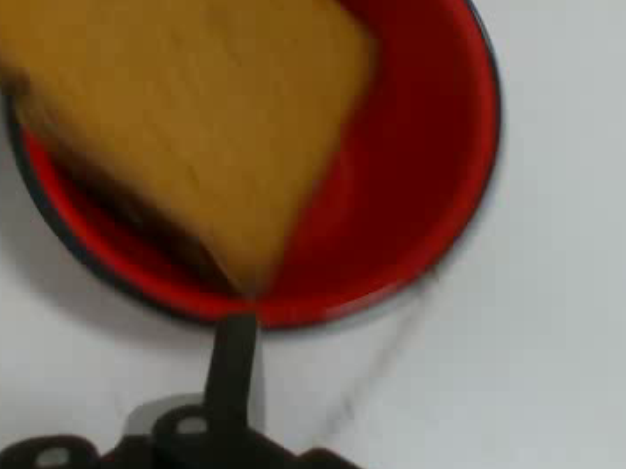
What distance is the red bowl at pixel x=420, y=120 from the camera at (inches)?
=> approximately 14.7 inches
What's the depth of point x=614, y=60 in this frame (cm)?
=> approximately 42.5 centimetres
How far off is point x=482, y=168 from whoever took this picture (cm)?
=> approximately 34.8 centimetres
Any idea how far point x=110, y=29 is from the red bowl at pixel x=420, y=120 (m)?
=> approximately 0.113 metres
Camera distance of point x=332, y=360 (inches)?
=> approximately 14.6 inches
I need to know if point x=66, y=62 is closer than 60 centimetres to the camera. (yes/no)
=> yes
